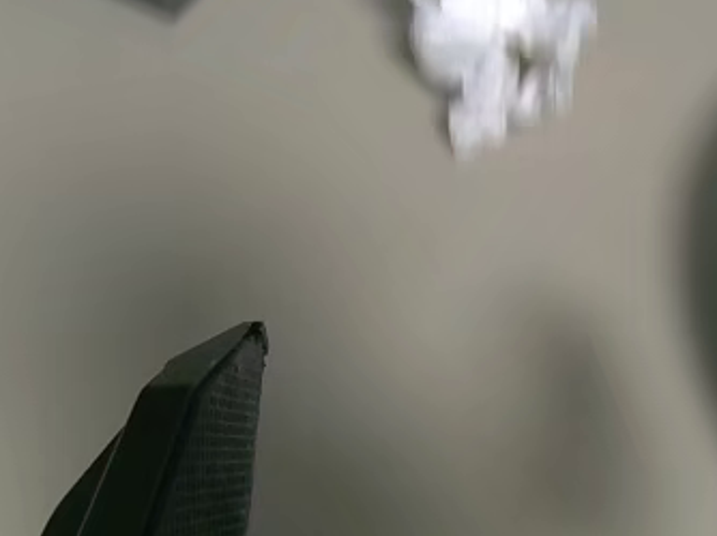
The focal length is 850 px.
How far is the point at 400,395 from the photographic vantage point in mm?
166

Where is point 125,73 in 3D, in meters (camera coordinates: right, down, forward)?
(-0.053, -0.045, 0.202)

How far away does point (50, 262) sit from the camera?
0.583 ft

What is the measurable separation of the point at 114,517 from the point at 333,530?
0.074 meters

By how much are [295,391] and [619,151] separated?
9.6 cm

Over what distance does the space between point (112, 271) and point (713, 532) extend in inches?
5.11

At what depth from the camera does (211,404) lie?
0.103 meters

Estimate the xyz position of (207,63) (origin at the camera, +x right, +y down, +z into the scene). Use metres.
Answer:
(-0.035, -0.048, 0.204)

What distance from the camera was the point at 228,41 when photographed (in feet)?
0.681

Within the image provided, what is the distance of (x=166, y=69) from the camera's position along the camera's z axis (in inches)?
7.99

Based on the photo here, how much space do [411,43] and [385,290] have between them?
69 mm

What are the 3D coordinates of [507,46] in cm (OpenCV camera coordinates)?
(3.5, -5.2, 19.8)

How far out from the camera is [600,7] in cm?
21.9

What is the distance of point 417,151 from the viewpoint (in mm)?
195

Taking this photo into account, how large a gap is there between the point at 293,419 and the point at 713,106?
0.130 metres

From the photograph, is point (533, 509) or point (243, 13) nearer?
point (533, 509)

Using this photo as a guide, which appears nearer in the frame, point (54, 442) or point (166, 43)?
point (54, 442)

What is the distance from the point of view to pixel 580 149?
0.197 metres

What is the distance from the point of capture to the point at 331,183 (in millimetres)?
189

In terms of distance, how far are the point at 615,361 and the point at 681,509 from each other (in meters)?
0.032
